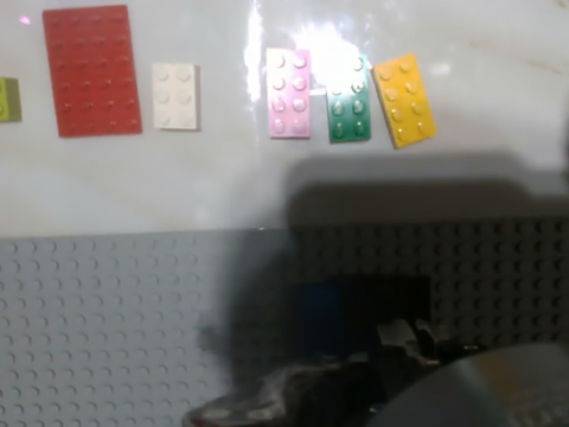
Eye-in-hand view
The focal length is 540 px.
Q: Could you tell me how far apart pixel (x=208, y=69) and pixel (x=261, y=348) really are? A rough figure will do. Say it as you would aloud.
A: One hundred fifteen millimetres.
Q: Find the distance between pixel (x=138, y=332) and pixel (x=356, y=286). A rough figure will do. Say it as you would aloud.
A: Ninety-three millimetres.
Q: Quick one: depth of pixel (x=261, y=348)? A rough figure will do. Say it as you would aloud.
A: Two hundred twenty-seven millimetres.
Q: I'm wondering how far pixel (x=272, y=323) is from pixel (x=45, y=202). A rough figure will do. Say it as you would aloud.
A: One hundred four millimetres.
